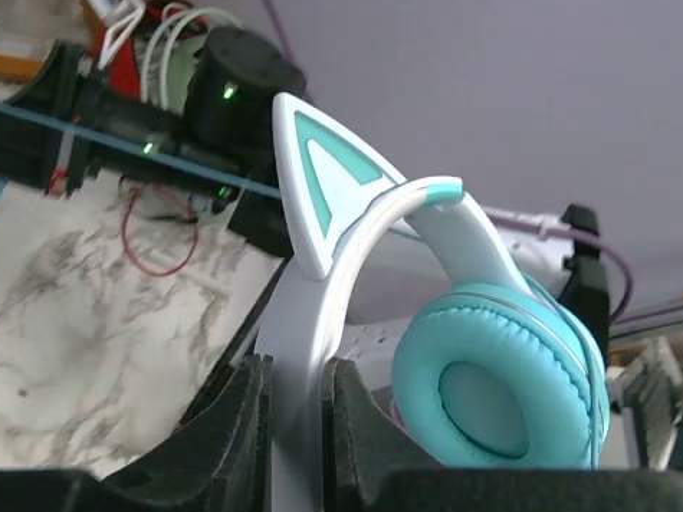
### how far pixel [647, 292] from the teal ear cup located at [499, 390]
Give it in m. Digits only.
0.60

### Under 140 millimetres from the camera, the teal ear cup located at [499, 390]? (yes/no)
No.

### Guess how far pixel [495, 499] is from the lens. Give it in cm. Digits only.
3

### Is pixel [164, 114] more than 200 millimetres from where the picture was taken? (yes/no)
Yes.

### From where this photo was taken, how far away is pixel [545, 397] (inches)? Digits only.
8

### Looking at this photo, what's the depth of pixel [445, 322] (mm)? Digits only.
213

